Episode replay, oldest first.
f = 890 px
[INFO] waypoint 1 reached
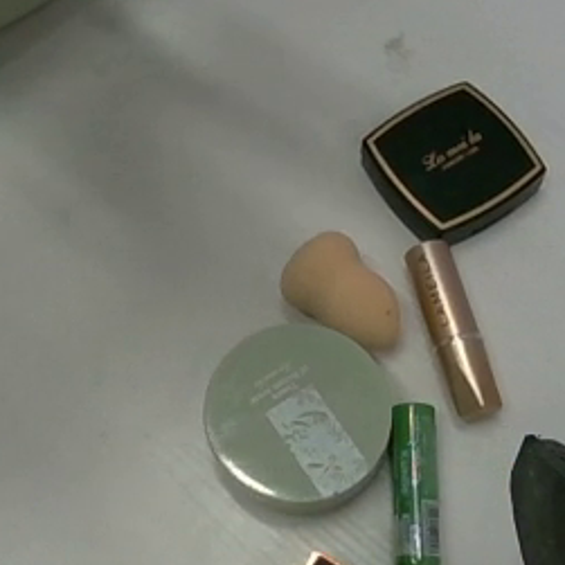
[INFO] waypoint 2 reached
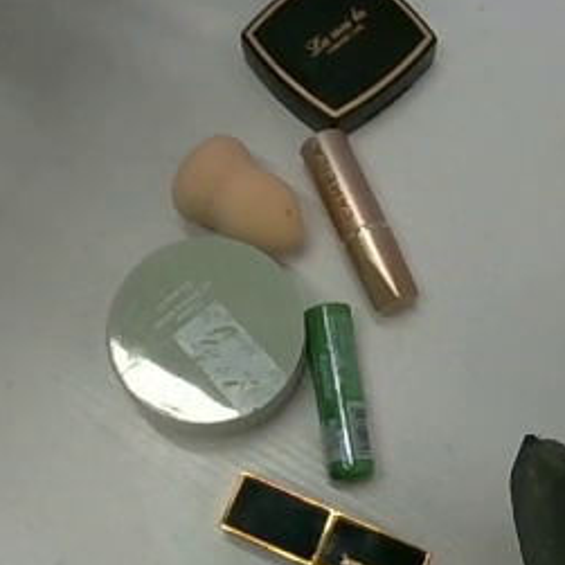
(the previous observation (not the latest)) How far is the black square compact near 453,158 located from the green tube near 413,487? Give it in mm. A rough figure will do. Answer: 154 millimetres
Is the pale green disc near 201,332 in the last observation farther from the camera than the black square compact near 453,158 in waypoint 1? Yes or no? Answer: no
